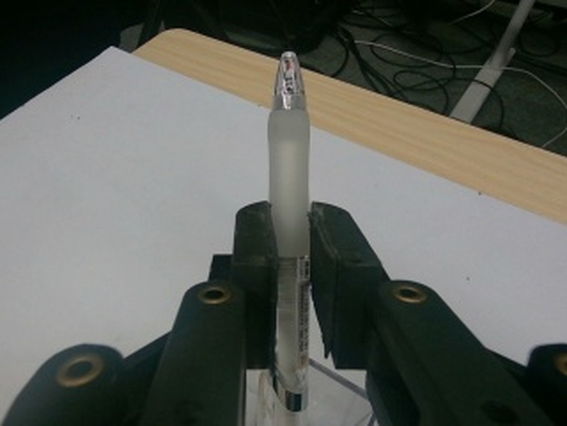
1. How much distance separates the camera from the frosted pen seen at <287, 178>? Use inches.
3.9 in
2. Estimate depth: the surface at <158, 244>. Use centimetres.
26.6 cm
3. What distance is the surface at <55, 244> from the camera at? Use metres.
0.264 m
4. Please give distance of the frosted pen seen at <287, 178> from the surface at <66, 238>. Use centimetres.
23.1 cm
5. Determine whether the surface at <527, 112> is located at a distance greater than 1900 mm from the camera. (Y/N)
N
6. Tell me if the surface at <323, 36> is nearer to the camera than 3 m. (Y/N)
Y
